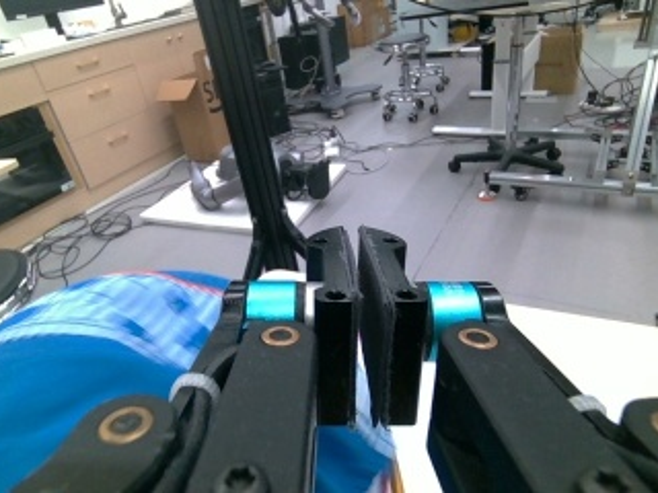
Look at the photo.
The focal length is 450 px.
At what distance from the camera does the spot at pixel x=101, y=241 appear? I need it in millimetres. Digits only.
2110
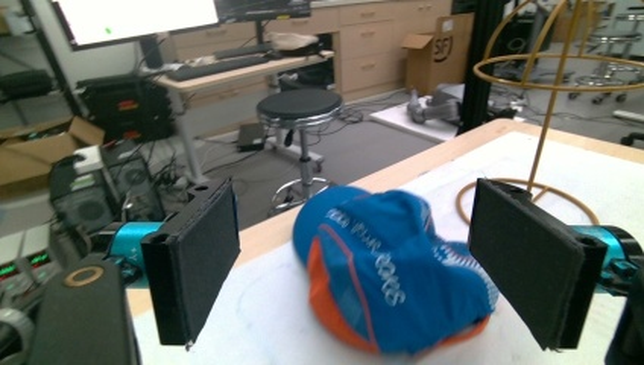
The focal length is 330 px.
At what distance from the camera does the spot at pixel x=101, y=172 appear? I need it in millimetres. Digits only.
1280
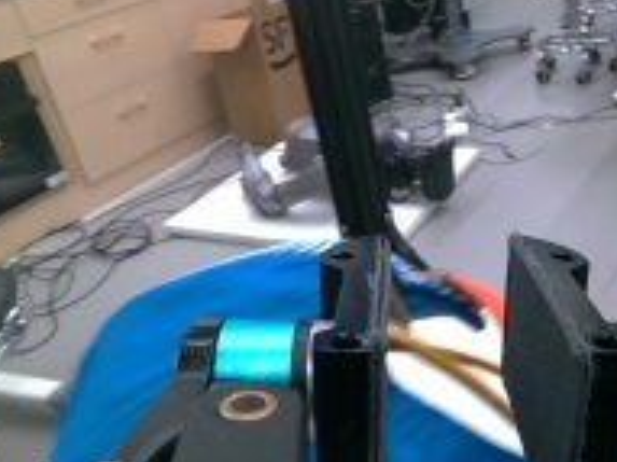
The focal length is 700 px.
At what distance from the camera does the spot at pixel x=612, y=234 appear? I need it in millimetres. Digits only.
1767
